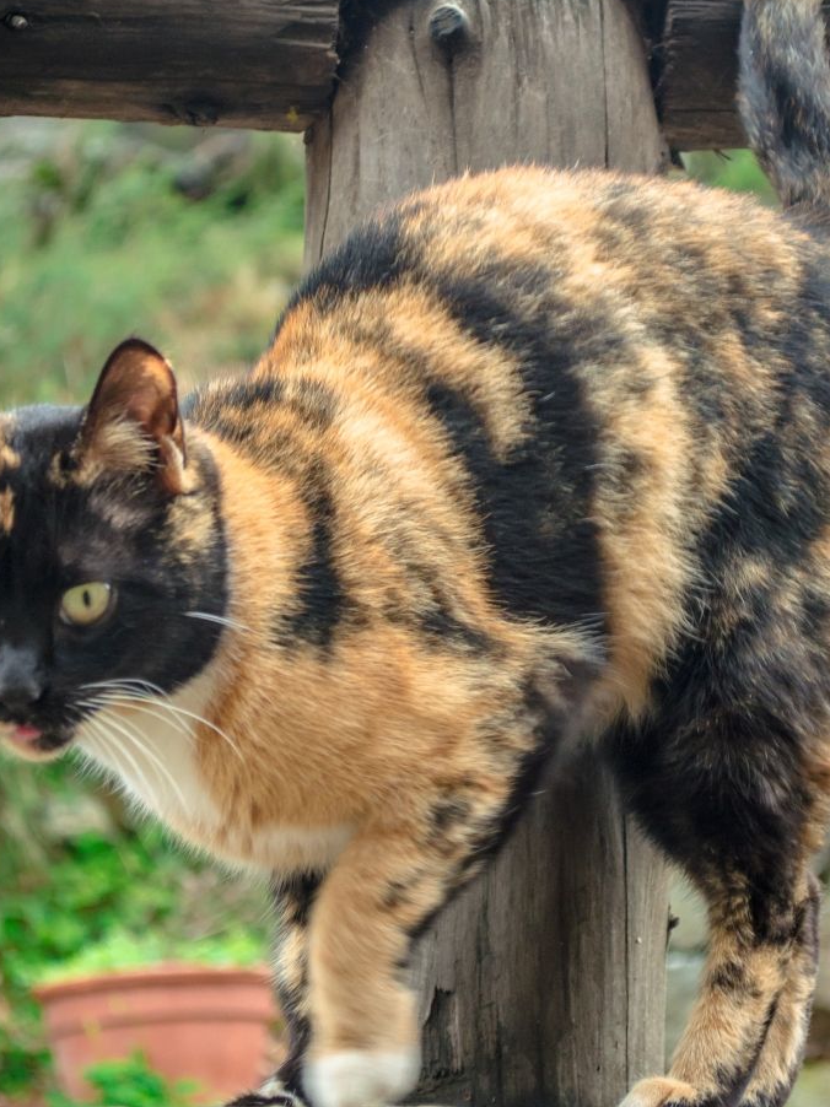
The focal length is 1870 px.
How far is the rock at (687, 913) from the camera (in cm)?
592.6
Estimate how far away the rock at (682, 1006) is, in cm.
591.4
